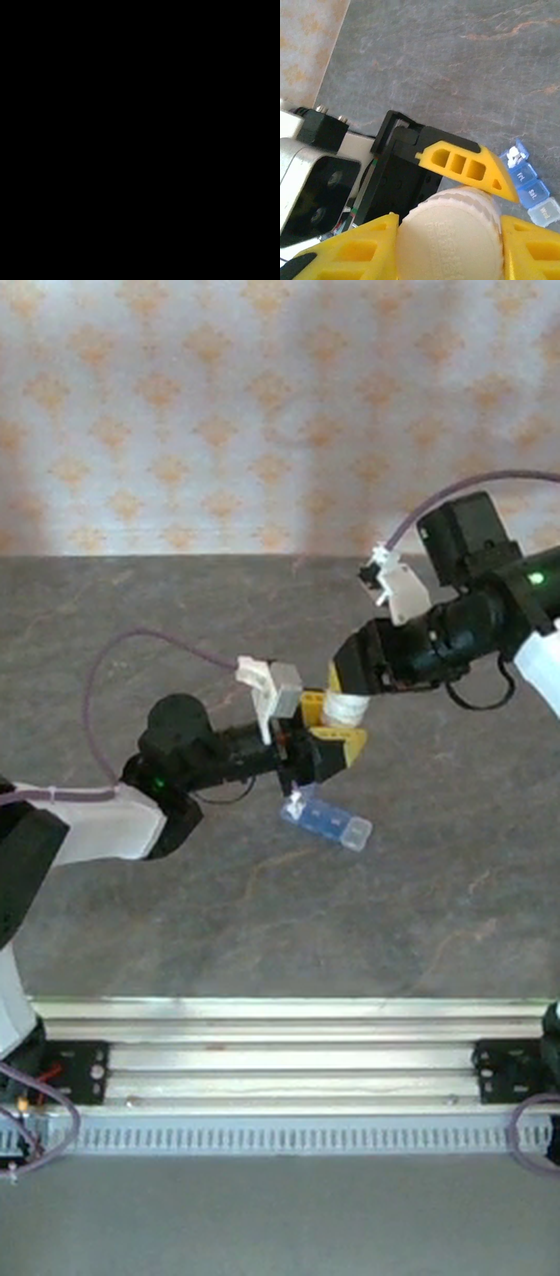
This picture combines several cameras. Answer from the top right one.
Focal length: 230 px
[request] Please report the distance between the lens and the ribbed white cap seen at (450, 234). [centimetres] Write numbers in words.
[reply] Eight centimetres.
